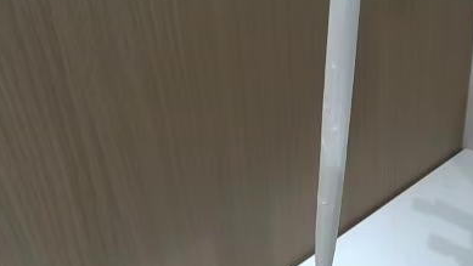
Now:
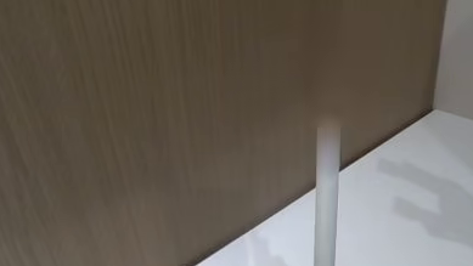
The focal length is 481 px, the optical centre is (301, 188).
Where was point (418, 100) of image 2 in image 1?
[449, 139]
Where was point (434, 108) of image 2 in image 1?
[464, 148]
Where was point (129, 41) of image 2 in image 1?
[203, 109]
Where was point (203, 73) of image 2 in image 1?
[261, 130]
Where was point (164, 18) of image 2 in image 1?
[231, 88]
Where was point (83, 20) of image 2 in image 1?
[169, 94]
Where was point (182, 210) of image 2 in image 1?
[241, 249]
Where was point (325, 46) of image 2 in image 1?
[363, 100]
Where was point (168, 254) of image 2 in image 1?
out of view
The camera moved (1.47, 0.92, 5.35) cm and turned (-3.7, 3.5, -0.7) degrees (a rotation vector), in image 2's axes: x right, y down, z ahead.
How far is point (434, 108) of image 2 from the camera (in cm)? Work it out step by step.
Same point in image 1: (464, 148)
Lens distortion: small
With the camera's turn undone = (464, 148) rotated by (3.7, -3.5, 0.7) degrees = (434, 119)
Disparity in y = 119 − 108 = 11 px
Pixels from centre = 119 − 188 = -69 px
Depth = (focal length × move down − pixels from centre × move ahead) ÷ disparity = (481 × 0.92 − (-69) × 5.35) ÷ 11 = (442.52 − (-369.15)) ÷ 11 = 811.67 ÷ 11 = 73.8 cm
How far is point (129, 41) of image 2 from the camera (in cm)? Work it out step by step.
Same point in image 1: (203, 109)
Lens distortion: small
With the camera's turn undone = (203, 109) rotated by (3.7, -3.5, 0.7) degrees = (172, 74)
Disparity in x = 172 − 129 = 43 px
Pixels from centre = 172 − 301 = -129 px
Depth = (focal length × move right − pixels from centre × move ahead) ÷ disparity = (481 × 1.47 − (-129) × 5.35) ÷ 43 = (707.07 − (-690.15)) ÷ 43 = 1397.22 ÷ 43 = 32.5 cm
